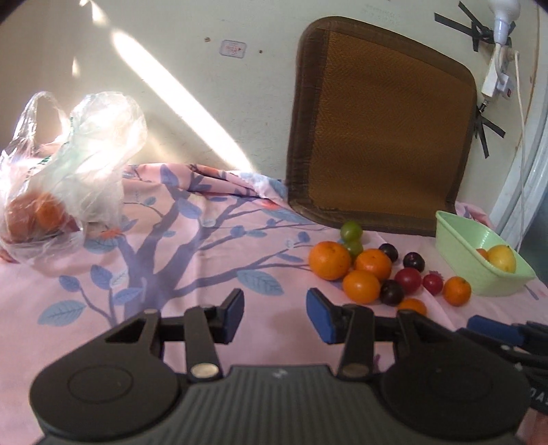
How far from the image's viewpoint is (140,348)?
63 millimetres

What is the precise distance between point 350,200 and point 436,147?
0.690ft

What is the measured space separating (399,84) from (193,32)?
1.059 feet

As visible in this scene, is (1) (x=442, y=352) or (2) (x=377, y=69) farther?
(2) (x=377, y=69)

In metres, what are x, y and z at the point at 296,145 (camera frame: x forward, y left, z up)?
(0.376, -0.025, 0.138)

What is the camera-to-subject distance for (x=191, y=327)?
0.273ft

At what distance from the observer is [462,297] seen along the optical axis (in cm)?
23.1

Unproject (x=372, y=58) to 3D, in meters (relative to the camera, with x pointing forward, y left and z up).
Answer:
(0.300, -0.141, 0.269)

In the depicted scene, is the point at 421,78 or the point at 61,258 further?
the point at 421,78

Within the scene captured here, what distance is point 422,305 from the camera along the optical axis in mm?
200

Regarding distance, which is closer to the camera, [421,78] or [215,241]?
[215,241]

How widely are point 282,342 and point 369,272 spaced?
0.343ft

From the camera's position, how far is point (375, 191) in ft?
1.40

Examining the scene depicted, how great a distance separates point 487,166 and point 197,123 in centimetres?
66.0

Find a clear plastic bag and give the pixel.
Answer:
(62,192)

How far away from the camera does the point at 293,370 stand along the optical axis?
59mm

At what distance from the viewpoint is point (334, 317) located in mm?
106

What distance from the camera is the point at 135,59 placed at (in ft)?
0.84
